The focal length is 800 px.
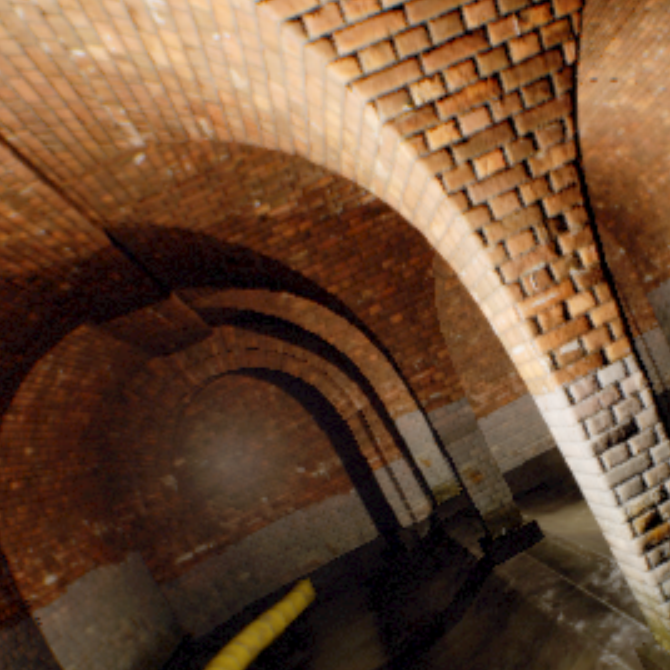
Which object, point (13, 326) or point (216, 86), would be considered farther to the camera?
point (13, 326)

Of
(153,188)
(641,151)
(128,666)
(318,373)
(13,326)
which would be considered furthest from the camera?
(318,373)

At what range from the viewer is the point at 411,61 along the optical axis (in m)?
3.56

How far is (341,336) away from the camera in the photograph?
42.5 feet

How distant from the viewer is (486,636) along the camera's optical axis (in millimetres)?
6987

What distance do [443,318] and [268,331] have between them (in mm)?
2944

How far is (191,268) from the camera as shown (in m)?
9.22

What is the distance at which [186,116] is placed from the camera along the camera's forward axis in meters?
4.90

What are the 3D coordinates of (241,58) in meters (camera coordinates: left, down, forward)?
(0.35, -1.13, 3.90)

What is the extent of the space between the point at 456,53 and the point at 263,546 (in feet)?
37.6

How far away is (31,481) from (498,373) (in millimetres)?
7519

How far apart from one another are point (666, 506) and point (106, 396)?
1005cm

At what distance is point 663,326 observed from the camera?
44.5 ft

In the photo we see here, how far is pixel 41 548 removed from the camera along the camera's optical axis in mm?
9653

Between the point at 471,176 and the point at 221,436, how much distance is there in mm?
10936

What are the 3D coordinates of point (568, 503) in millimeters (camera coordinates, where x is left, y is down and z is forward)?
(-3353, 2414, 10904)

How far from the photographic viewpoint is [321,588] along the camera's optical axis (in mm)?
13670

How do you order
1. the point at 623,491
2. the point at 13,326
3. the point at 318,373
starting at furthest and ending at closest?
1. the point at 318,373
2. the point at 13,326
3. the point at 623,491

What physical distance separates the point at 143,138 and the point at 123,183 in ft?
4.12

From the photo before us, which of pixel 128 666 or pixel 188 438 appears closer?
pixel 128 666

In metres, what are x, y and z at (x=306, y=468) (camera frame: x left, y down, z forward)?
(0.44, 2.37, 14.02)

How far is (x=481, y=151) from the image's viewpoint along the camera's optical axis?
3.71m
